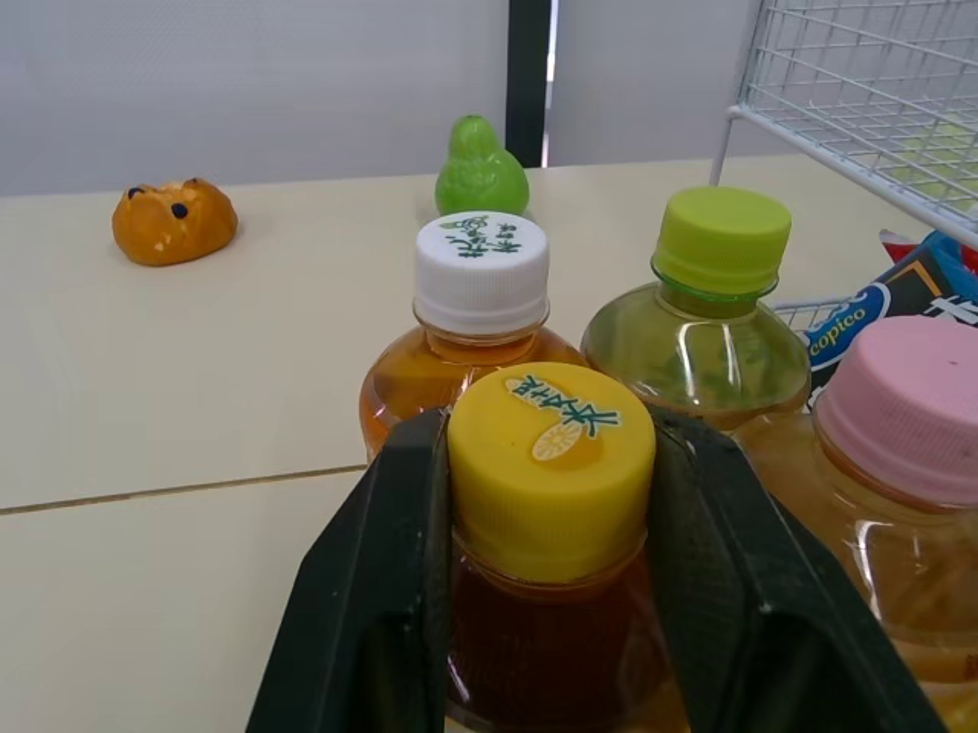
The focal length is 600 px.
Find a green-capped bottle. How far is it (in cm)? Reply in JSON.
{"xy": [720, 246], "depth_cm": 13.7}
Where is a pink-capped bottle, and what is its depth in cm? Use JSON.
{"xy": [917, 403], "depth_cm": 9.0}
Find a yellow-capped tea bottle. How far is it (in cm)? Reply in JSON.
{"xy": [550, 458], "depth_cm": 8.1}
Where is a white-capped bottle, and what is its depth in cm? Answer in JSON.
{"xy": [482, 274], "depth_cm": 12.0}
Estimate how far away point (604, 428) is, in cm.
8.6
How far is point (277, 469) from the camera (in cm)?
27.1
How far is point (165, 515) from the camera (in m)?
0.249
